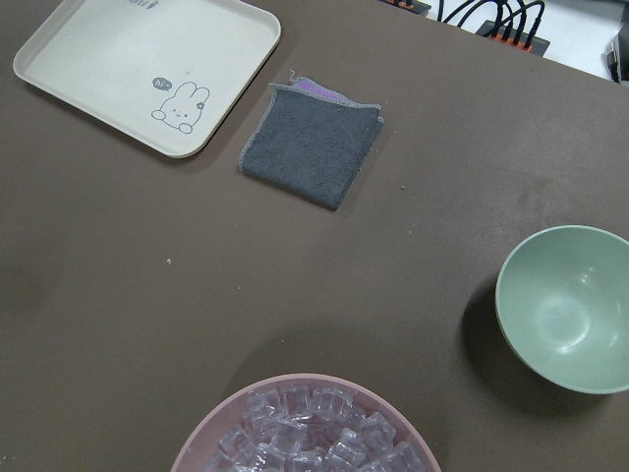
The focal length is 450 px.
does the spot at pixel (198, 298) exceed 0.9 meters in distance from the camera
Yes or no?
no
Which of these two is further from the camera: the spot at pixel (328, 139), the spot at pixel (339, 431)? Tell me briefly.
The spot at pixel (328, 139), by depth.
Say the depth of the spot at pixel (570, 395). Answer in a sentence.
It's 0.389 meters away.
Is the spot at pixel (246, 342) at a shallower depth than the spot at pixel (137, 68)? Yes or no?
yes
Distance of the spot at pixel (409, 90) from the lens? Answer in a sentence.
It's roughly 0.513 meters from the lens.
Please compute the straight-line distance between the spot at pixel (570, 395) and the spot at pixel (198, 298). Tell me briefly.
Roughly 0.352 meters.
